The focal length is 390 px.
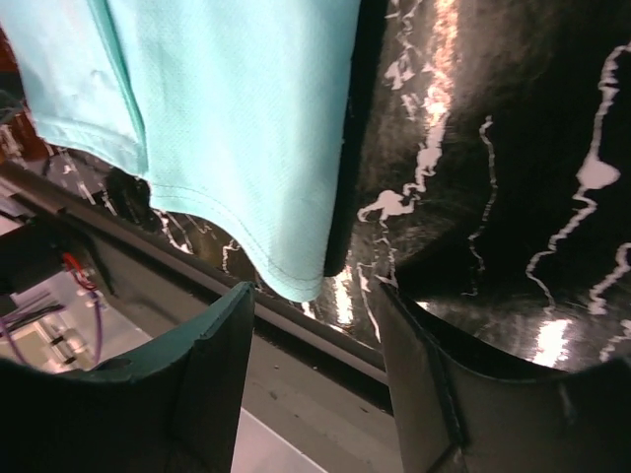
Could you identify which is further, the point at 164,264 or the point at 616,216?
the point at 164,264

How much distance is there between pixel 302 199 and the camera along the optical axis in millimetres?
133

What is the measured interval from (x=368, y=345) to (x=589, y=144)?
0.121 metres

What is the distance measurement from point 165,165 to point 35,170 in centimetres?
28.6

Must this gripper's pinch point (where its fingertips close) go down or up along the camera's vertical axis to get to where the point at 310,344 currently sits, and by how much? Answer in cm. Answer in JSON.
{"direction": "down", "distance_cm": 3.9}

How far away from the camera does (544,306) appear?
11.2cm

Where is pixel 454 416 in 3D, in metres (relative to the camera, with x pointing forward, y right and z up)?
(0.068, 0.024, -0.031)

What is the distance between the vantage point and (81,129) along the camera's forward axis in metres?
0.224

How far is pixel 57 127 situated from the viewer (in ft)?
0.768

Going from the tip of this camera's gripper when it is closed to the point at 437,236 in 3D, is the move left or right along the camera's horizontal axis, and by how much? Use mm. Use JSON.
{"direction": "right", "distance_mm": 39}

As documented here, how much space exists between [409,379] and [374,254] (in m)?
0.054

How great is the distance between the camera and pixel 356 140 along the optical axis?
122 mm

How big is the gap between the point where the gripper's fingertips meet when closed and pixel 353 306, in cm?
2.8

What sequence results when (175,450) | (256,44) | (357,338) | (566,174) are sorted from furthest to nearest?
(357,338) → (256,44) → (566,174) → (175,450)

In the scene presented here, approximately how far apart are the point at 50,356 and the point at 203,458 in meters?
1.510

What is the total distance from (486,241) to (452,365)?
0.052 meters

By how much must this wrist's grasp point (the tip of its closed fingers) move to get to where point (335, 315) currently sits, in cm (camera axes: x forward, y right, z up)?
(3.2, 0.9, -1.6)

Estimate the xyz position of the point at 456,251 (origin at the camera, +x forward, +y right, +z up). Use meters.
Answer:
(0.121, 0.043, -0.003)

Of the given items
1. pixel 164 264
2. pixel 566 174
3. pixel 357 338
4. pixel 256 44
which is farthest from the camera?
pixel 164 264

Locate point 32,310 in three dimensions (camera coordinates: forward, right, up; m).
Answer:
(0.710, -0.535, -0.131)

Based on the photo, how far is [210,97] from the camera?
0.142 m

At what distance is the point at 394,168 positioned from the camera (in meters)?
0.119

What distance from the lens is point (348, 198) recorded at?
138 mm

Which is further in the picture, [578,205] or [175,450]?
[578,205]

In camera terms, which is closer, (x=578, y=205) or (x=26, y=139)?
(x=578, y=205)

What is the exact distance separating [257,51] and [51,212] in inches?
15.70

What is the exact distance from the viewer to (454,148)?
104mm
